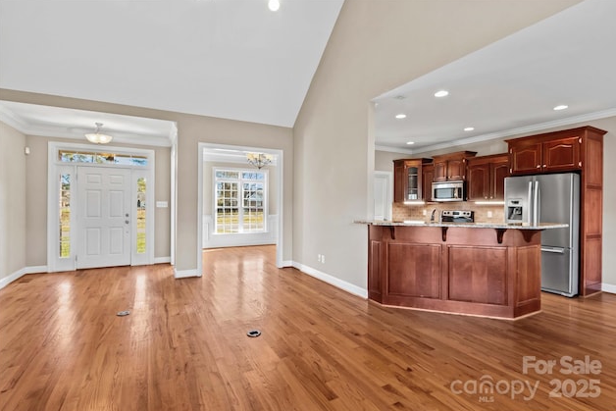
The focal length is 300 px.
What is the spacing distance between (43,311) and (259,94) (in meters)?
4.35

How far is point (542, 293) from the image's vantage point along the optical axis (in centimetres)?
446

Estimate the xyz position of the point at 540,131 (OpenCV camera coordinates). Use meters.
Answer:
(4.14, -1.31, 5.26)

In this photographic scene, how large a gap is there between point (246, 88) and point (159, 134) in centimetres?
226

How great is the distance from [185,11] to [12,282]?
5.07 m

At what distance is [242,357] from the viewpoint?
254cm

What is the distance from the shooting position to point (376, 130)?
234 inches

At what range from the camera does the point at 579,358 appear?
250 cm

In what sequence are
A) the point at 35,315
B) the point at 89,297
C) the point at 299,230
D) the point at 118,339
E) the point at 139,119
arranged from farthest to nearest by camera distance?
the point at 299,230 > the point at 139,119 > the point at 89,297 > the point at 35,315 > the point at 118,339

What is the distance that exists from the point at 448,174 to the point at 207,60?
5322 mm

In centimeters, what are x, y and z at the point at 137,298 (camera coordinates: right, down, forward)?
(-235, 129, 413)

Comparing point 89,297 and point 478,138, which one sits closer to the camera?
point 89,297

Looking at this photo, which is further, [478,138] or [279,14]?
[478,138]

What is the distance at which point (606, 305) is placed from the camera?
386 centimetres

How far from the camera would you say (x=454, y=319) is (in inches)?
133

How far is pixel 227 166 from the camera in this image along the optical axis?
8.87m

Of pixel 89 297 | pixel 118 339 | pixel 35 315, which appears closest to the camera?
pixel 118 339

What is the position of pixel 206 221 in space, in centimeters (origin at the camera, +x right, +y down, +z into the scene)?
(-293, 45, 862)

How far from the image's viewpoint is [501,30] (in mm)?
2525

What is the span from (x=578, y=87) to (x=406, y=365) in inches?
153

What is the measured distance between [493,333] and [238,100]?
5.00 m

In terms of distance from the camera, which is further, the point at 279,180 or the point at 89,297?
the point at 279,180

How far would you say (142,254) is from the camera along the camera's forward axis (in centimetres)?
632
